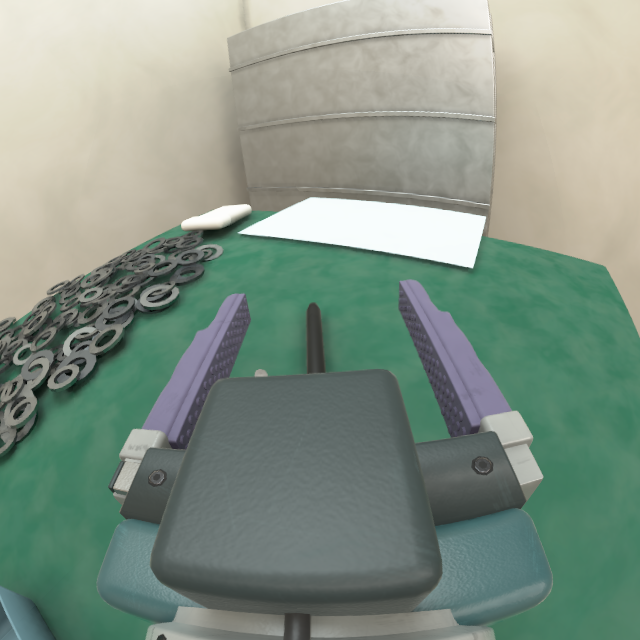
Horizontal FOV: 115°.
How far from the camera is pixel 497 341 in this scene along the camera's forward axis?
0.920 ft

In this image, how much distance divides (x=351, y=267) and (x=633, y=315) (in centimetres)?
135.3

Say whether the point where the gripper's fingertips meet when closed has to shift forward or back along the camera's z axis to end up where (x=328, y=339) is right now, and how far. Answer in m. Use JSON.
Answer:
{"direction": "forward", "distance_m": 0.141}

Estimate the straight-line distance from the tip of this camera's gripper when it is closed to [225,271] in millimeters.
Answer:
336

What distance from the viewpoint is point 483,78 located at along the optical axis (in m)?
0.579

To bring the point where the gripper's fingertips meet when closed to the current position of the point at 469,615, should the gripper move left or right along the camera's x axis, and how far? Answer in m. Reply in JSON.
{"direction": "right", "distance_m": 0.020}

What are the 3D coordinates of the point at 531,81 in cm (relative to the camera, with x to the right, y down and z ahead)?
(72.4, -81.7, 70.3)

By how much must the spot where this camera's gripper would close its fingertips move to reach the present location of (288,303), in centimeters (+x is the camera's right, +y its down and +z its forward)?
(-3.8, -0.9, 20.3)

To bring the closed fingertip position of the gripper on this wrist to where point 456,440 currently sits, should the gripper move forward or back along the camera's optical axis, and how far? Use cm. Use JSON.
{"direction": "back", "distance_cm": 10.9}

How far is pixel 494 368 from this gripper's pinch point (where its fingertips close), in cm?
18.3

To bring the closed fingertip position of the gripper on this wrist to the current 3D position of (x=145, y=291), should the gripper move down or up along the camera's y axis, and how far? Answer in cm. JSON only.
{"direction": "up", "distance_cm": 3.0}

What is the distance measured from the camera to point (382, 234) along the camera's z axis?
0.512 meters

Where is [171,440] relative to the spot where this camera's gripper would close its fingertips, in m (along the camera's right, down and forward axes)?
(-0.044, 0.045, -0.089)

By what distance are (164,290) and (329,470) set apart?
17.04 inches

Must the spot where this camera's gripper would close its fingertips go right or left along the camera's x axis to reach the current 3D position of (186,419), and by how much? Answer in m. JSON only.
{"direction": "left", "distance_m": 0.042}

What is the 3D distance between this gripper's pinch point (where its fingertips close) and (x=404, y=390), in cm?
12.2

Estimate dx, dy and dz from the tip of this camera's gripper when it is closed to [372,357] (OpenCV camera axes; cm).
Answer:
(4.6, 4.4, 11.4)

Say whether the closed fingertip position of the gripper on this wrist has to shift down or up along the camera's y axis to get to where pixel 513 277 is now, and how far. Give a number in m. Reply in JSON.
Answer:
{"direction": "up", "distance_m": 0.048}

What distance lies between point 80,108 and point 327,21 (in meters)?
0.823

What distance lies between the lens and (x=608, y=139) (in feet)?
2.130
